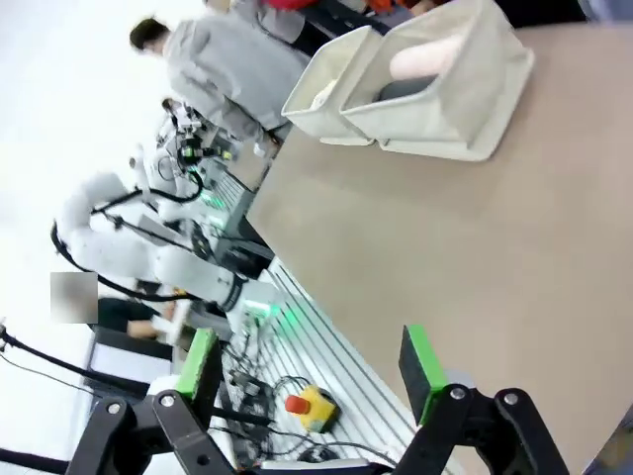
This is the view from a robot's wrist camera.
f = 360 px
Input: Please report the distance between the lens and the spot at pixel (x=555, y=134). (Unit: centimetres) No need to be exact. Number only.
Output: 36
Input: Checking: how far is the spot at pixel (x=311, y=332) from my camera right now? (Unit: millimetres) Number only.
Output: 884
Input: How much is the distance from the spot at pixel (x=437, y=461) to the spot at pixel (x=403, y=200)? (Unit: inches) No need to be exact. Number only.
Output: 21
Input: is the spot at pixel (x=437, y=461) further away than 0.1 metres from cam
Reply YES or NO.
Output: NO
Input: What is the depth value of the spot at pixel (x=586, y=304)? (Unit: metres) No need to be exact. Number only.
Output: 0.27
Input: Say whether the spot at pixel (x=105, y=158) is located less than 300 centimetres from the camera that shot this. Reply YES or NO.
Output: NO
